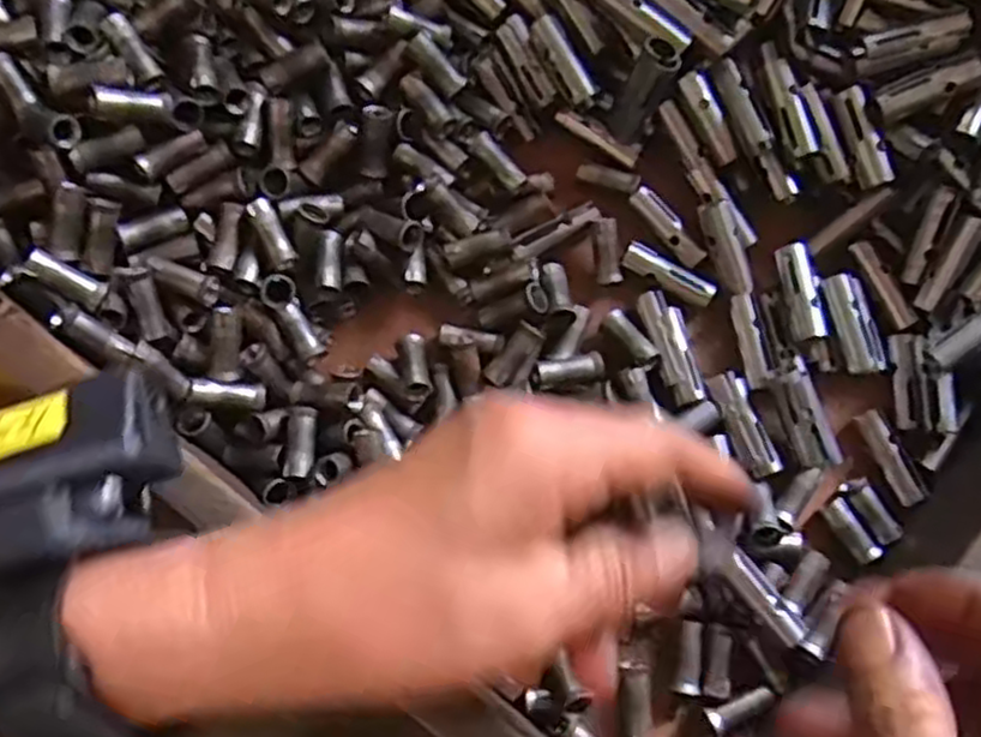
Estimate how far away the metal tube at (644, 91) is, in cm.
32.2
